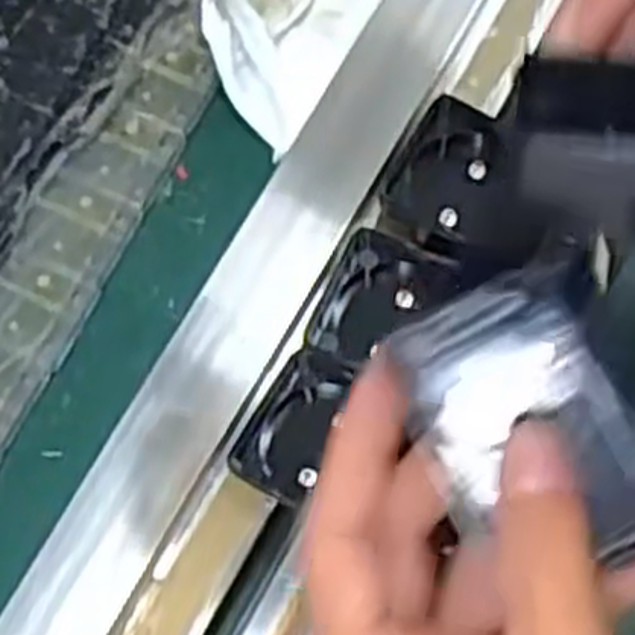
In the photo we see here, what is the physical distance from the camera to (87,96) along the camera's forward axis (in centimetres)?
42.8

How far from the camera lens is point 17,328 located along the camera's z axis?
16.23 inches

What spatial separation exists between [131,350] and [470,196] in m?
0.134

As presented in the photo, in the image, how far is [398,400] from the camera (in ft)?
0.892

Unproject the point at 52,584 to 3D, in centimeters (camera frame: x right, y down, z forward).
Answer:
(-7.6, 7.7, 33.0)

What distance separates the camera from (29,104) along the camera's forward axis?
42.8 cm

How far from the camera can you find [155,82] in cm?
43.4

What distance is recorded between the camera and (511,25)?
0.392 meters

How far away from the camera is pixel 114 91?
43.0 cm

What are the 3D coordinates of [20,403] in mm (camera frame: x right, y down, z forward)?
(-104, 30, 405)

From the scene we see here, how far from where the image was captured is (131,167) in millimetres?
426

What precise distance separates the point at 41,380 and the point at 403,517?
17.7 centimetres

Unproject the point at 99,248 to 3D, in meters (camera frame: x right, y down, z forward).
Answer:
(-0.079, -0.025, 0.420)

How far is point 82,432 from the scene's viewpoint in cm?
40.5

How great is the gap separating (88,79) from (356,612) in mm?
252

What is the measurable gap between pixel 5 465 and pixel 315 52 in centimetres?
19.0
